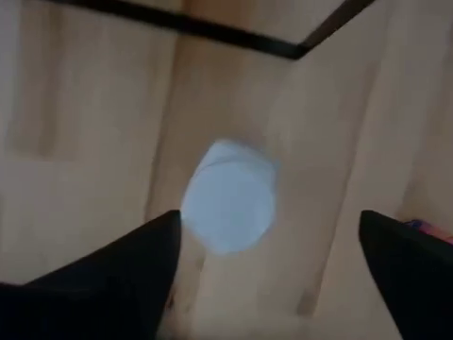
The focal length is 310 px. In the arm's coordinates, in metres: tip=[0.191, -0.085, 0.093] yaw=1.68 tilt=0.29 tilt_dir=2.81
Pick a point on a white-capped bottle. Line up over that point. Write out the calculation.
White-capped bottle: pixel (227, 195)
Spot straight below the gripper: (264, 212)
Error right in the picture: about -0.016 m
Error up in the picture: about 0.008 m
Picture right, in the arm's axes = (cos(yaw), sin(yaw)) = (cos(1.68), sin(1.68)) = (-0.109, 0.994)
Picture up, in the arm's axes = (-sin(yaw), cos(yaw)) = (-0.994, -0.109)
Move = error right * picture right + error up * picture up = -0.016 * (-0.109, 0.994) + 0.008 * (-0.994, -0.109) = (-0.006, -0.017) m
New position = tip + move = (0.191, -0.085) + (-0.006, -0.017) = (0.185, -0.102) m
Length of the move = sqrt((-0.006)^2 + (-0.017)^2) = 0.018 m
Lined up before moving (within 0.02 m)? 0.018 < 0.02, so yes
